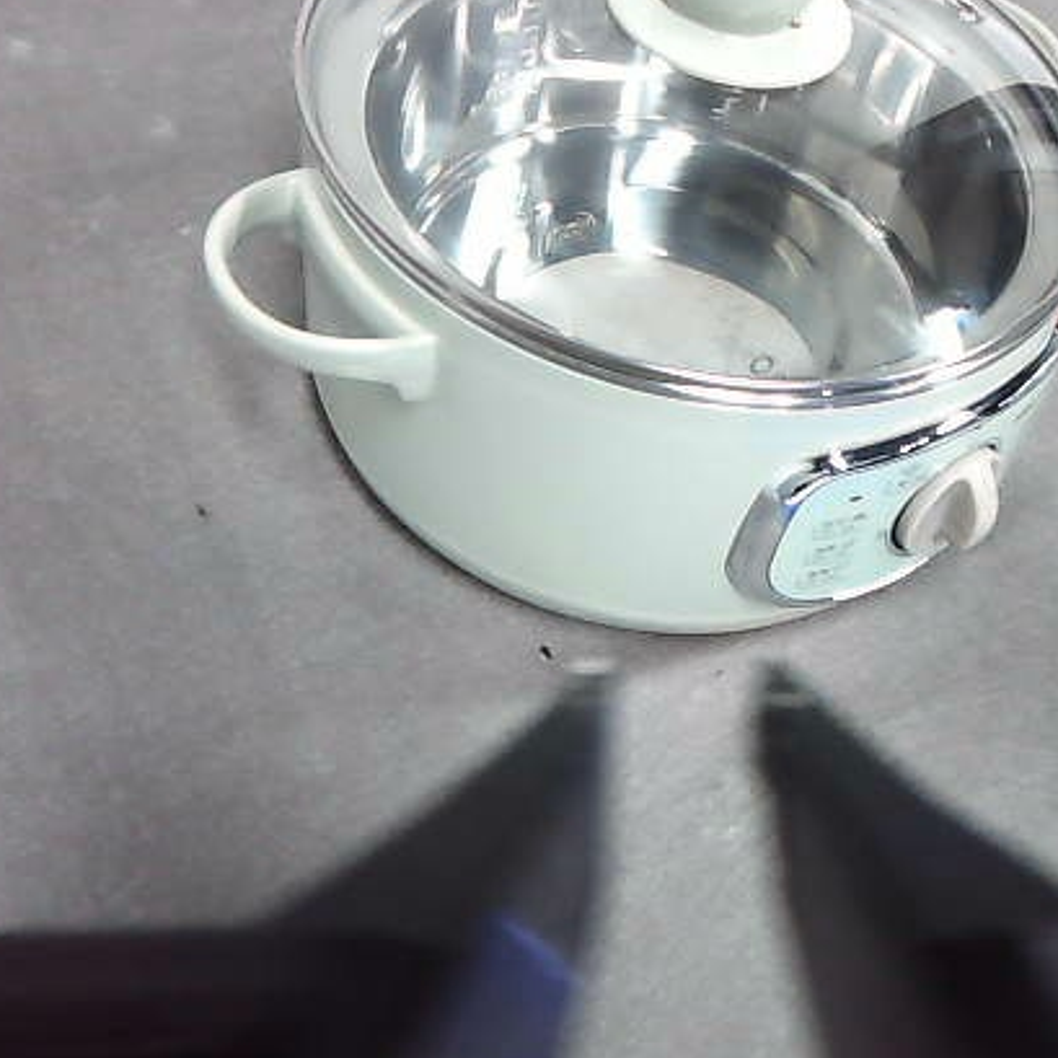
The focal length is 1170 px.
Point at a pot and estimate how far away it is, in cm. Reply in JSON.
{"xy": [686, 215], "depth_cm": 46.7}
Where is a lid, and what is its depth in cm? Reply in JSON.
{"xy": [710, 146], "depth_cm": 44.2}
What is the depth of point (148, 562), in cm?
37.9
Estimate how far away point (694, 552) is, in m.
0.332
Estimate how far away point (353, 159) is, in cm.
31.0
